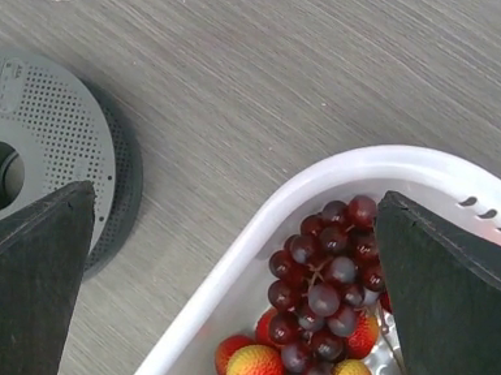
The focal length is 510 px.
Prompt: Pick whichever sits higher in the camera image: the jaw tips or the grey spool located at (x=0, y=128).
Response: the grey spool located at (x=0, y=128)

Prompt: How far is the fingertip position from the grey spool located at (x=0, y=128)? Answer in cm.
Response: 30.1

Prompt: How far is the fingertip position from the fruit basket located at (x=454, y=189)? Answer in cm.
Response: 16.5

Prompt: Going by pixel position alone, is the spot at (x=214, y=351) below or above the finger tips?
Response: below

